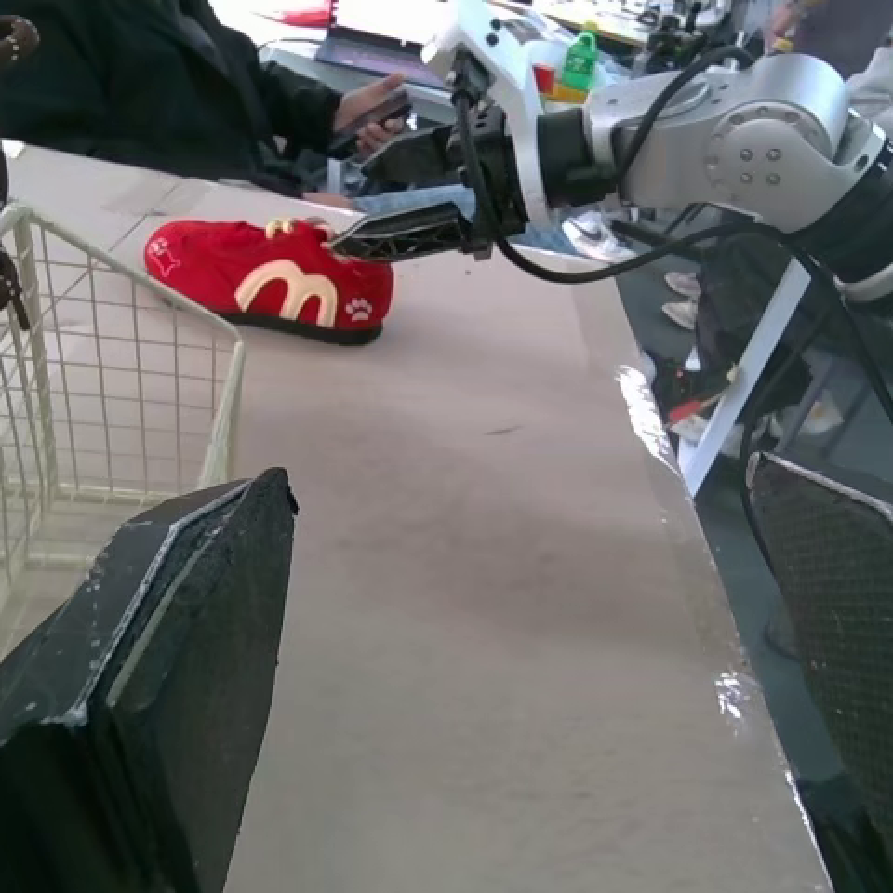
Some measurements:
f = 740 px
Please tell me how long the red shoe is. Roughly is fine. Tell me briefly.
Roughly 158 mm.
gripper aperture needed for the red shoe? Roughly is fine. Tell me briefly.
Around 67 mm, I'd say.
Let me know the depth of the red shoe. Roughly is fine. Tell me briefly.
It's 463 mm away.
